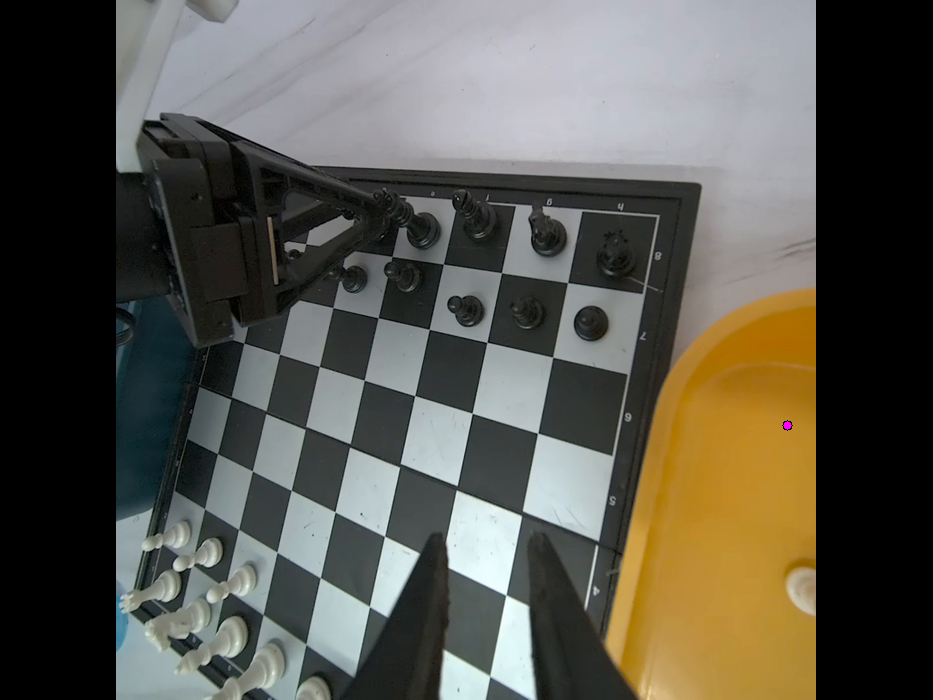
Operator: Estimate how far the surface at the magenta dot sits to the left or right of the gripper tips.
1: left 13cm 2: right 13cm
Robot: 2
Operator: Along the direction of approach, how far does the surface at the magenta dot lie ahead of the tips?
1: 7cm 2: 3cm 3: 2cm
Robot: 1
